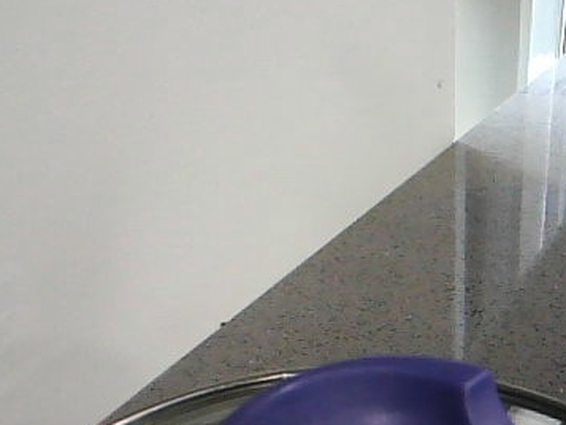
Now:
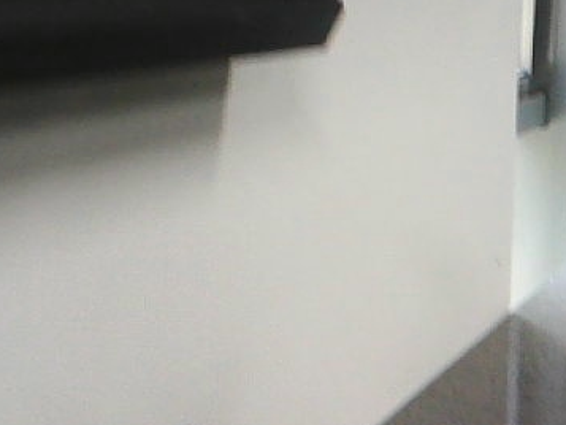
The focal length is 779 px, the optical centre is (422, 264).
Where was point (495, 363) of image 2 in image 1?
[440, 189]
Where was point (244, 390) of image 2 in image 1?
[135, 199]
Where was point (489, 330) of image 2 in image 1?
[431, 159]
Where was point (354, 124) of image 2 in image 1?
out of view
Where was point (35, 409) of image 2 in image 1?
out of view
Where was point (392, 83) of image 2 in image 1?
out of view
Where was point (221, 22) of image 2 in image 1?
out of view
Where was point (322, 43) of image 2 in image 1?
out of view
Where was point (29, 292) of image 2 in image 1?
out of view
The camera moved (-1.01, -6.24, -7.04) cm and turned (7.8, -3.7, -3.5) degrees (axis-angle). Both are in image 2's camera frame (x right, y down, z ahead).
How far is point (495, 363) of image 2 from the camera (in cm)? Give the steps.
In image 1: (440, 189)
Lens distortion: small
With the camera's turn undone = (440, 189) rotated by (-7.8, 3.7, 3.5) degrees = (492, 298)
Parallax in y = 298 - 363 = -65 px
Pixels from centre = 298 - 264 = 34 px
Depth = (focal length × move down - pixels from centre × move ahead) / parallax = (779 × (-6.24) - 34 × (-7.04)) / (-65) = (-4860.96 - (-239.36)) / (-65) = -4621.6 / (-65) = 71.1 cm
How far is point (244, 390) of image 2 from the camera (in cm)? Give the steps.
In image 1: (135, 199)
Lens distortion: small
With the camera's turn undone = (135, 199) rotated by (-7.8, 3.7, 3.5) degrees = (193, 290)
Parallax in y = 290 - 390 = -100 px
Pixels from centre = 290 - 264 = 26 px
Depth = (focal length × move down - pixels from centre × move ahead) / parallax = (779 × (-6.24) - 26 × (-7.04)) / (-100) = (-4860.96 - (-183.04)) / (-100) = -4677.92 / (-100) = 46.8 cm
